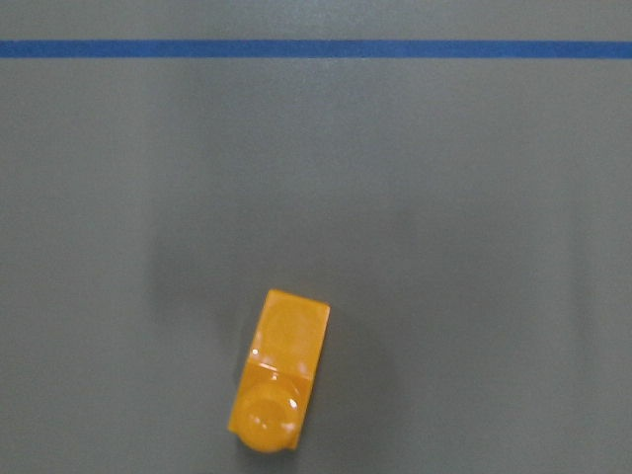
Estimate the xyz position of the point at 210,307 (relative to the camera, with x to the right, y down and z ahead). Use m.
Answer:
(-0.057, 0.038, 0.243)

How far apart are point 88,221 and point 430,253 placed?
185 mm

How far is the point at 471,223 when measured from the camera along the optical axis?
0.25 meters

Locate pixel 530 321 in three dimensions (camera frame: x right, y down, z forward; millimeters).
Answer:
(114, 46, 244)

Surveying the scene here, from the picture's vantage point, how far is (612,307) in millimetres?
245

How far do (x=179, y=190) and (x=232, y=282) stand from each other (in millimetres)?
58

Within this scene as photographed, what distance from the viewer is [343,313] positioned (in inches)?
9.59

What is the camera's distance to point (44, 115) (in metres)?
0.25

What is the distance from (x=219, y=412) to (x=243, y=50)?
0.20 m

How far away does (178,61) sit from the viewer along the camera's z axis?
25.1cm

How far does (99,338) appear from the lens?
0.792ft

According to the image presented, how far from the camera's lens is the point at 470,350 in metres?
0.24

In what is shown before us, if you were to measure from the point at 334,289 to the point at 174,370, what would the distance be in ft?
0.31

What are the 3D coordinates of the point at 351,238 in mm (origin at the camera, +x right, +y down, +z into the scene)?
(18, 2, 246)

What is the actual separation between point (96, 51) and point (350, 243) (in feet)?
0.57

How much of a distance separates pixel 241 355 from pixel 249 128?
0.12 metres

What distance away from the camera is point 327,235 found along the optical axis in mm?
246

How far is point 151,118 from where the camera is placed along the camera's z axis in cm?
24.9
